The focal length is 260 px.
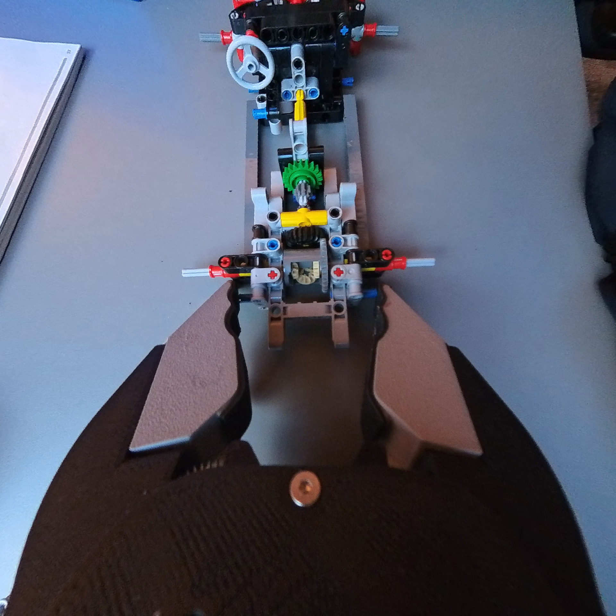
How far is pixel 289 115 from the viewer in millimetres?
163

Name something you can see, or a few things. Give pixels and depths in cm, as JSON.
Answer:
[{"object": "single silver screw", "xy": [305, 488], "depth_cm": 5.3}, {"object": "multicoloured plastic brick-built car chassis", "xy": [301, 213], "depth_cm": 13.3}]

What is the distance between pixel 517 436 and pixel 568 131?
231 mm

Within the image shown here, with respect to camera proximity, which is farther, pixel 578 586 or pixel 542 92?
pixel 542 92

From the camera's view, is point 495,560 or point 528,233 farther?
point 528,233

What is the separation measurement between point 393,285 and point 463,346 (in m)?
0.051

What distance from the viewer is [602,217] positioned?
0.523 feet

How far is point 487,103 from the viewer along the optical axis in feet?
0.602

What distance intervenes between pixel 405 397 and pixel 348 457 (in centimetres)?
8.0

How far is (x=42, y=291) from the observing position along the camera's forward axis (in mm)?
150

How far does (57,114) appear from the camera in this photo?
0.176m

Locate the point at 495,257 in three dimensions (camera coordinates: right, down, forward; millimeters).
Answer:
(114, -31, 158)

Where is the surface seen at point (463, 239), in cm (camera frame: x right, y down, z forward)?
(9.7, -4.3, 16.1)

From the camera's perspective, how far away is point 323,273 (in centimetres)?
12.7

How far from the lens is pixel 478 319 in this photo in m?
0.149

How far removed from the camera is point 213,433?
0.214ft

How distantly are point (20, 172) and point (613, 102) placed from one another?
14.89 inches

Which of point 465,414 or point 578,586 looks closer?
point 578,586
